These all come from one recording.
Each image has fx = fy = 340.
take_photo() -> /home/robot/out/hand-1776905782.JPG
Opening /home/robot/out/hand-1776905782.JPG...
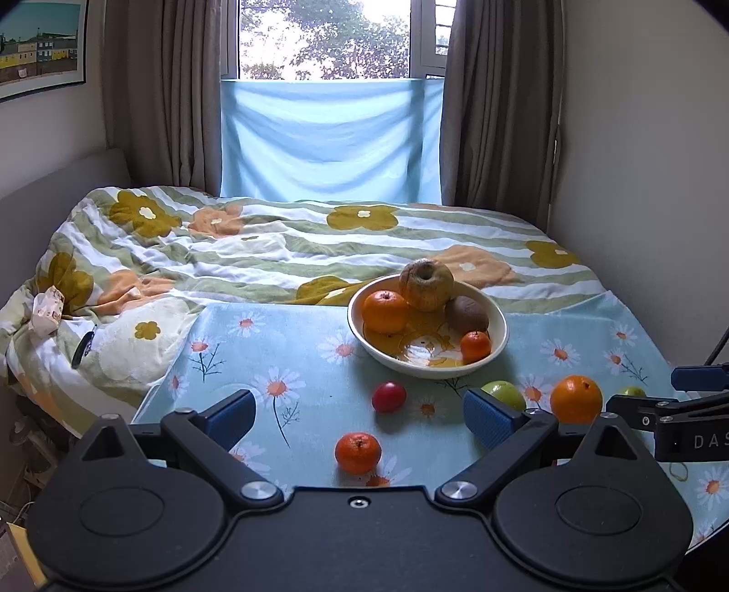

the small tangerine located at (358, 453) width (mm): 39
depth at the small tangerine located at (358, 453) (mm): 260
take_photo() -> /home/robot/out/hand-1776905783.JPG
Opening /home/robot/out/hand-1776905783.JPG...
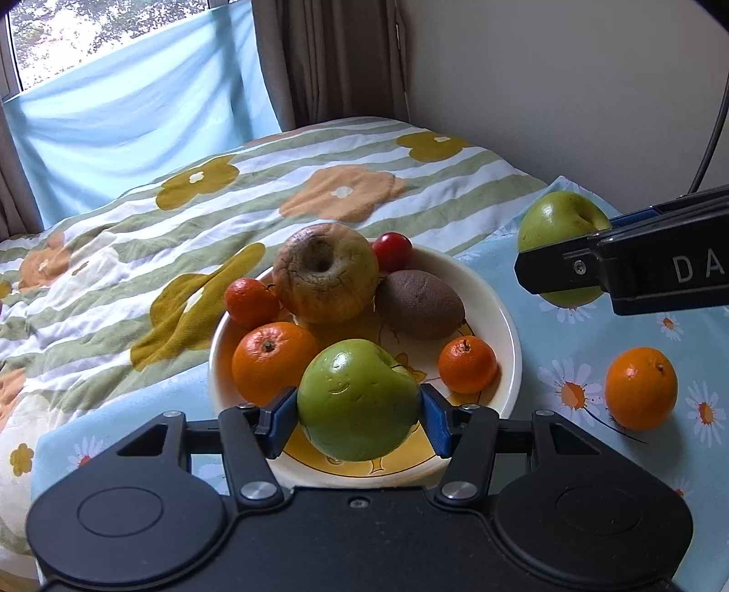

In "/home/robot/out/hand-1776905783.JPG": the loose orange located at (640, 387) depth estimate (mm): 154
